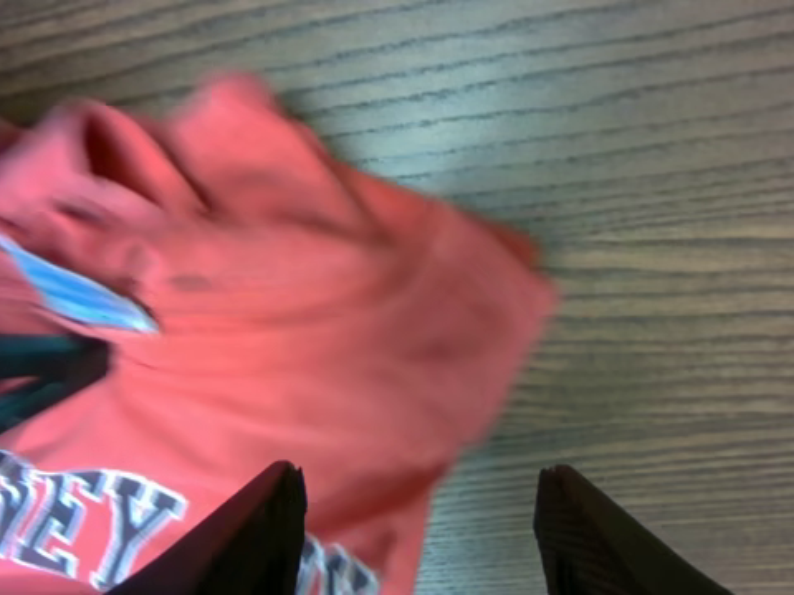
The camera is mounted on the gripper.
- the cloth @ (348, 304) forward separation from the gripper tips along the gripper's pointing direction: 10.6 cm
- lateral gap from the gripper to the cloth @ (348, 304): left 2.6 cm
